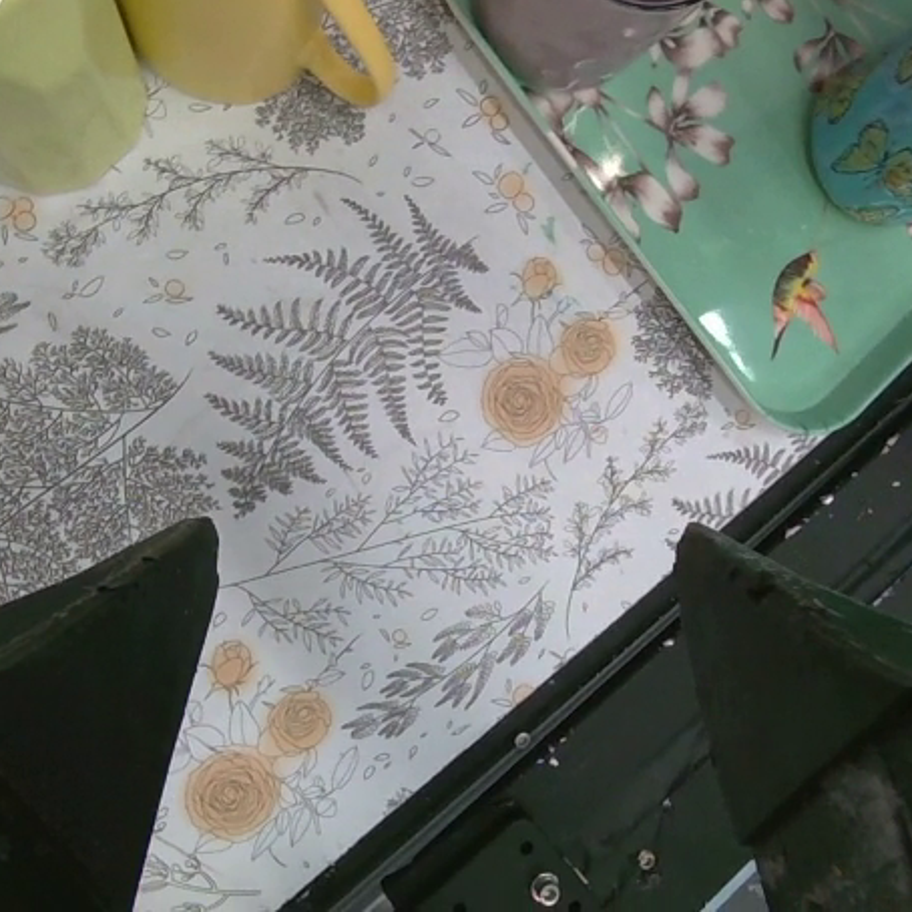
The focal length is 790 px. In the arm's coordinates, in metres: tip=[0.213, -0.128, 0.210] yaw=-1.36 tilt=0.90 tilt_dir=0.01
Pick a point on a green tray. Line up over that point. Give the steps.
Green tray: pixel (802, 9)
Where the gripper would land: (335, 484)
Error right in the picture ≈ 0.228 m
Error up in the picture ≈ 0.238 m
Picture right, in the arm's axes = (cos(yaw), sin(yaw)) = (cos(-1.36), sin(-1.36)) = (0.209, -0.978)
Picture up, in the arm's axes = (-sin(yaw), cos(yaw)) = (0.978, 0.209)
Move = error right * picture right + error up * picture up = 0.228 * (0.209, -0.978) + 0.238 * (0.978, 0.209) = (0.280, -0.173) m
Target = tip + move = (0.213, -0.128) + (0.280, -0.173) = (0.493, -0.301) m
Length of the move = sqrt(0.280^2 + (-0.173)^2) = 0.329 m
Lined up before moving (within 0.02 m)? 0.329 >= 0.02, so no
